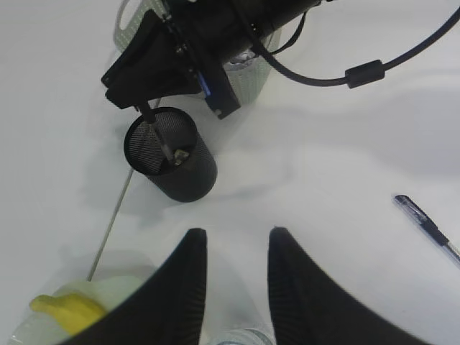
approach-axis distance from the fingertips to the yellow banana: 18.4 cm
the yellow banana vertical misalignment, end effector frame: 20.5 cm down
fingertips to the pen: 34.4 cm
